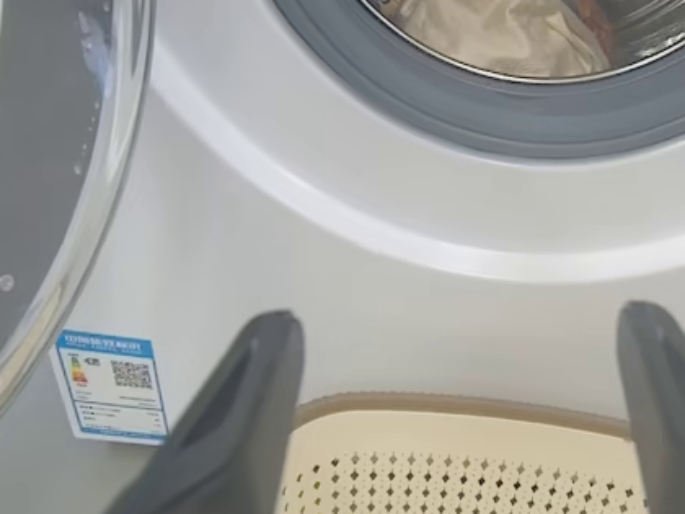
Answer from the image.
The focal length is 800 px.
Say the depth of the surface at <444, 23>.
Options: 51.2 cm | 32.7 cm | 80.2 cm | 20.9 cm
51.2 cm
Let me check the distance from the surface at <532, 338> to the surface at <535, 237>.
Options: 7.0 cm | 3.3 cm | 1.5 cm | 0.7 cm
7.0 cm
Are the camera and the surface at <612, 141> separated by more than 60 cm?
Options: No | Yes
No
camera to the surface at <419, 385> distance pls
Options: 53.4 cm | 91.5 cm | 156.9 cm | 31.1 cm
53.4 cm
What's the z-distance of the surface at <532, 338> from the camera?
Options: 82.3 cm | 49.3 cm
49.3 cm
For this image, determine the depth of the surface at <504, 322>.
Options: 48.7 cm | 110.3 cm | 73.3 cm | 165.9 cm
48.7 cm
